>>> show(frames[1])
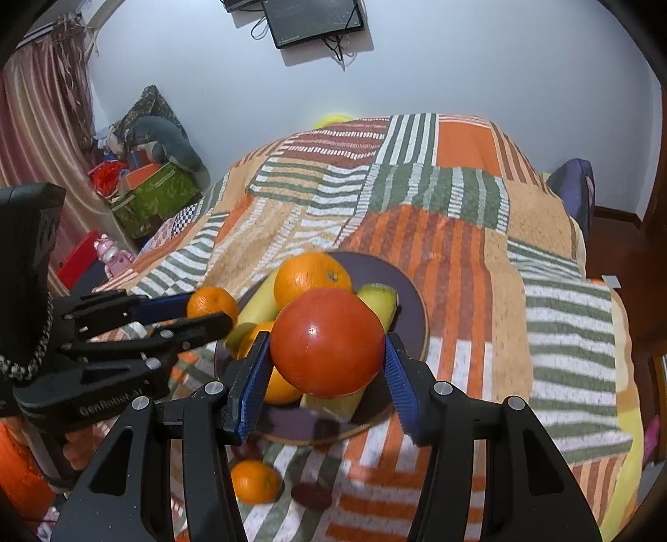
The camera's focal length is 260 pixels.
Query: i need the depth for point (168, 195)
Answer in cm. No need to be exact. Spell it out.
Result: One hundred twenty-five centimetres.
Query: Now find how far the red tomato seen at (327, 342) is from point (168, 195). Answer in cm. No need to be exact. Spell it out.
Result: One hundred fifty-six centimetres.
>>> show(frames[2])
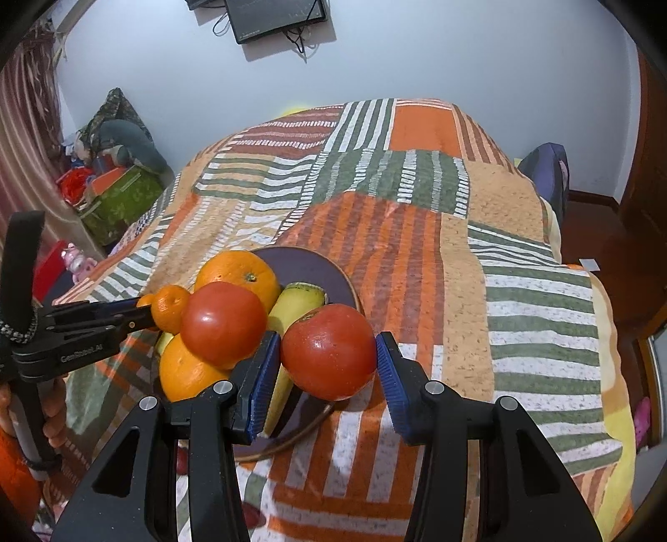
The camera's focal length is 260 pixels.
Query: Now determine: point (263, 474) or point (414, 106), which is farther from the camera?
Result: Point (414, 106).
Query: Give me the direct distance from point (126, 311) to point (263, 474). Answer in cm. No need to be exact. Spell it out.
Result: Fifteen centimetres.
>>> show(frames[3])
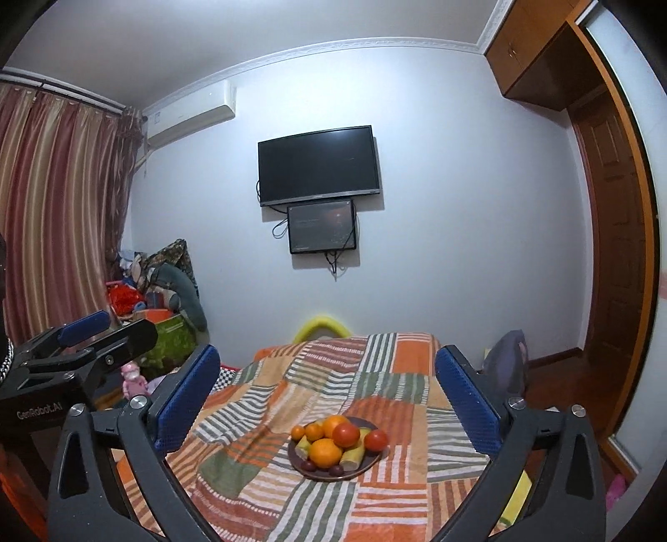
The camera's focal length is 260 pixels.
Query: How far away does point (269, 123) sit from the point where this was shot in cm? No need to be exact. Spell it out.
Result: One hundred fifty centimetres.
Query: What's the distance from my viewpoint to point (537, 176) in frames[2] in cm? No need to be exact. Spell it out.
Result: Seventy-nine centimetres.
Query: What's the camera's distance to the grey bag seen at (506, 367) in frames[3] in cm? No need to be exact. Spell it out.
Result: One hundred sixteen centimetres.
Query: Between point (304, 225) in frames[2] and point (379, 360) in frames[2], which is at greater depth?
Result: Point (304, 225) in frames[2].
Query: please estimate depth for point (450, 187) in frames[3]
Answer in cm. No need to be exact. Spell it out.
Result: One hundred thirty-six centimetres.
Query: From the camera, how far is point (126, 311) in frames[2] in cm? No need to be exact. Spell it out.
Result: Fifteen centimetres.
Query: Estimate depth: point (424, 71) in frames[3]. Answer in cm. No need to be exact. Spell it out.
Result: One hundred twenty-seven centimetres.
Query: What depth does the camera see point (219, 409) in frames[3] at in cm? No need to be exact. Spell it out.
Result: Fifty-seven centimetres.
